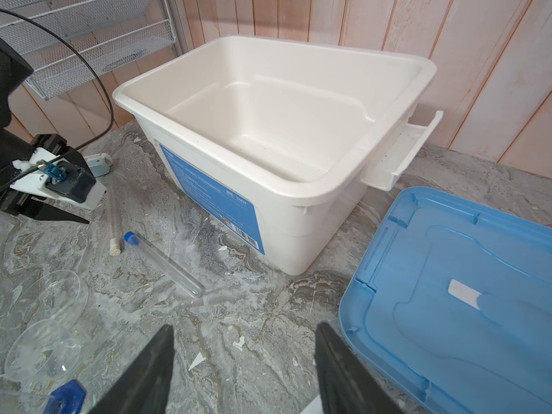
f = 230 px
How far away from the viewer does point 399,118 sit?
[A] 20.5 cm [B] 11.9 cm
A
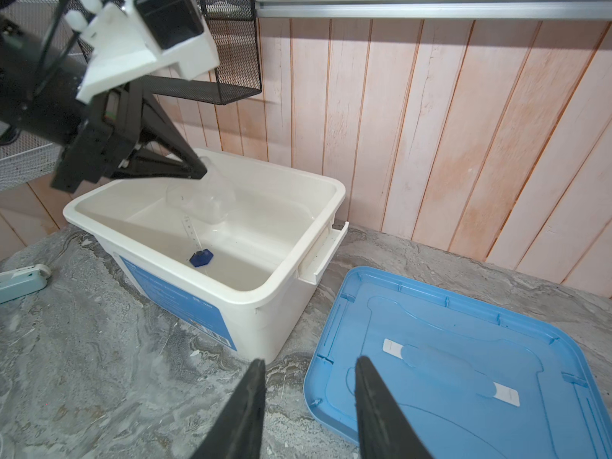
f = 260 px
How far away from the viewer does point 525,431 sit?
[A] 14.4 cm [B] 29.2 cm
B
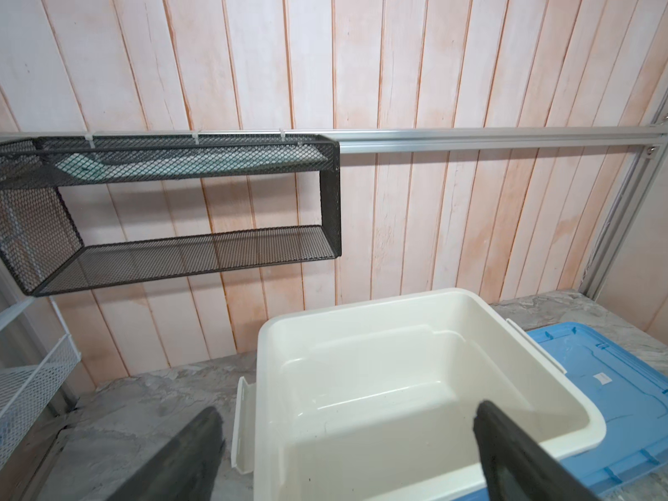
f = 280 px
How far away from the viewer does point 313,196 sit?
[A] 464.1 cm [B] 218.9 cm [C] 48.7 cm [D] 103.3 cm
C
